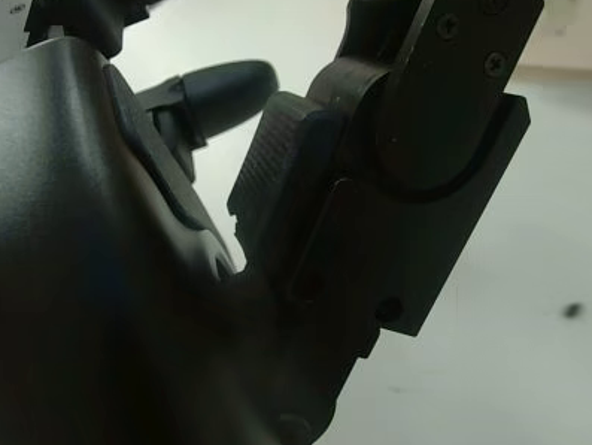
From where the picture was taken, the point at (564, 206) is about 19.5 centimeters away.
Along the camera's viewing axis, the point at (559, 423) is 15.4 centimeters out.
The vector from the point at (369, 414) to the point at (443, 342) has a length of 3.8 centimeters.
